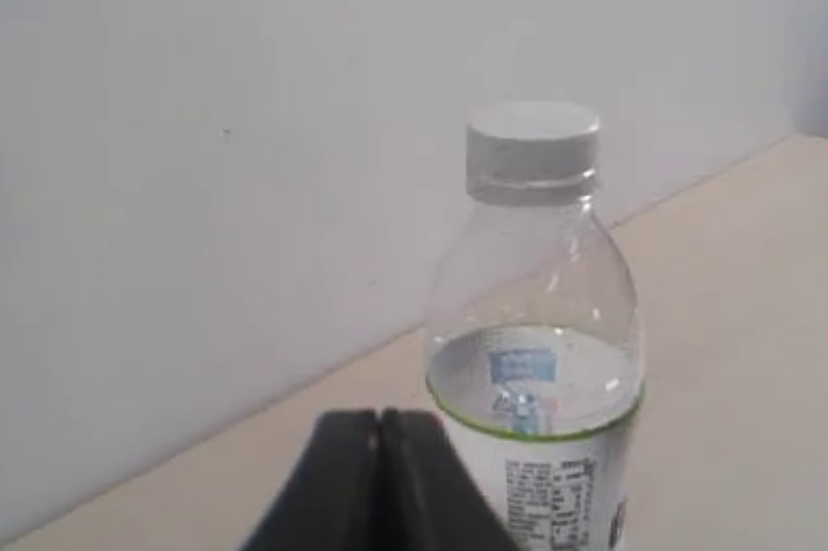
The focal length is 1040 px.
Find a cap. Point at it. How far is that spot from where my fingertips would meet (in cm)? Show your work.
Where the fingertips would meet: at (390, 490), depth ≈ 12.0 cm
Cap: at (531, 149), depth ≈ 29.7 cm
Forward = object depth − fingertip depth = 29.7 − 12.0 = 17.7 cm
Right of the fingertips ≈ 4.2 cm
Down from the fingertips ≈ -4.9 cm
Total distance = √(forward² + right² + down²) = √(17.7² + 4.2² + (-4.9)²) = 18.8 cm
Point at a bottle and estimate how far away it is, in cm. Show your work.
Location: (535, 369)
Edges: (426, 371), (641, 371)
Size in the image = 641 − 426 = 215 px
Real size ≈ 6.7 cm
Depth = focal length × real size / size in the image = 1040 × 6.7 / 215 = 32.4 cm
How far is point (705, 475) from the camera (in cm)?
52.2
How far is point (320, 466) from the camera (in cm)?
10.0
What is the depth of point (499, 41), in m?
0.659
